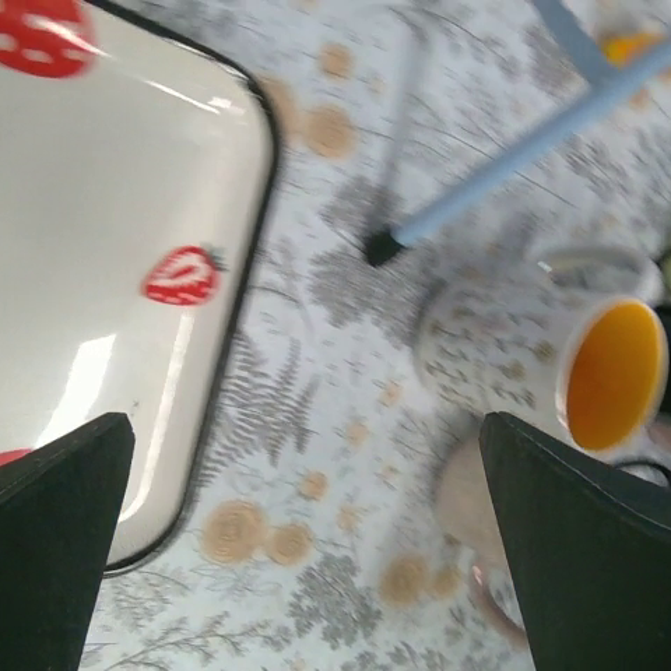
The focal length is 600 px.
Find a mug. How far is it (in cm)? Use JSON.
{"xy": [536, 350], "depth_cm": 30.8}
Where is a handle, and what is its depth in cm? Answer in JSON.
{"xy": [565, 257], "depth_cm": 39.8}
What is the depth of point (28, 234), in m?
0.27
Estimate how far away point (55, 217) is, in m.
0.28
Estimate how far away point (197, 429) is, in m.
0.32
